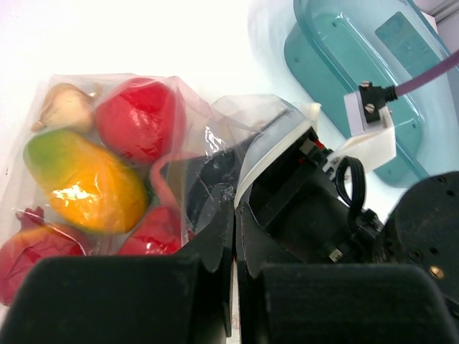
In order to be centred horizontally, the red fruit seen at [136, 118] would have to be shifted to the right.
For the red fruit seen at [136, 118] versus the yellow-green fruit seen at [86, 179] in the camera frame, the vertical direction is up.
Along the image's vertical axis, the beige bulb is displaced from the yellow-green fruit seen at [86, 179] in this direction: up.
